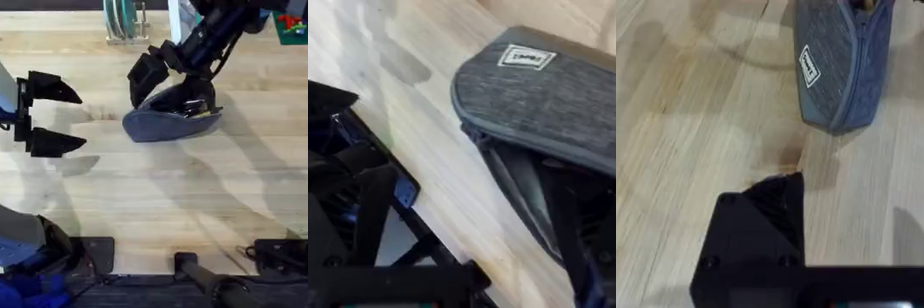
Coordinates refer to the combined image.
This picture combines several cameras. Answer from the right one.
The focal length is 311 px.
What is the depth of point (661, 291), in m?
0.25
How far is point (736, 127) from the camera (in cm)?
31.5
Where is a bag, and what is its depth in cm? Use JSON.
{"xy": [835, 63], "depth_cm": 27.0}
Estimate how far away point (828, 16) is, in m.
0.27
